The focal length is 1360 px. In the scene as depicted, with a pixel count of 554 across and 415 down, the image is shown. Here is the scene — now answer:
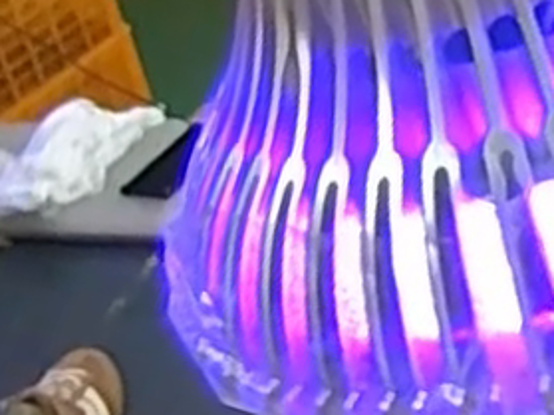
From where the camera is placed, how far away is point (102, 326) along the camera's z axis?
1525 millimetres

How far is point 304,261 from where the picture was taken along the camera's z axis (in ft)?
0.60

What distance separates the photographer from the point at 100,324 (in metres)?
1.53

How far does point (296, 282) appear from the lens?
0.603ft

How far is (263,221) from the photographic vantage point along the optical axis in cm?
18.4
